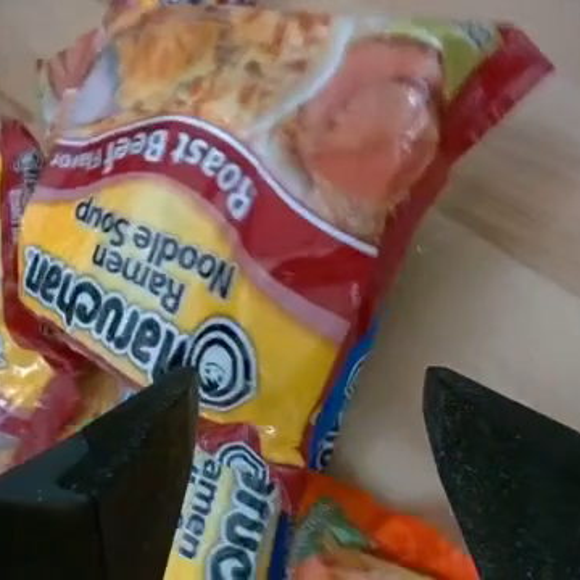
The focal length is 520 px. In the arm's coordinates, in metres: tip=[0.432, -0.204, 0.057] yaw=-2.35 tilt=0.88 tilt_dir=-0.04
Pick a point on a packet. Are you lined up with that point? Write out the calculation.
Packet: pixel (265, 129)
Spot straight below the gripper: (435, 401)
Gap right in the picture ≈ -0.013 m
Gap up in the picture ≈ 0.067 m
Picture right, in the arm's axes = (cos(yaw), sin(yaw)) = (cos(-2.35), sin(-2.35)) = (-0.703, -0.711)
Picture up, in the arm's axes = (-sin(yaw), cos(yaw)) = (0.711, -0.703)
Move = gap right × picture right + gap up × picture up = -0.013 × (-0.703, -0.711) + 0.067 × (0.711, -0.703) = (0.057, -0.038) m
New position = tip + move = (0.432, -0.204) + (0.057, -0.038) = (0.489, -0.242) m
Distance to move = √(0.057² + (-0.038)²) = 0.069 m
Lined up (within 0.02 m)? 0.069 ≥ 0.02, so no
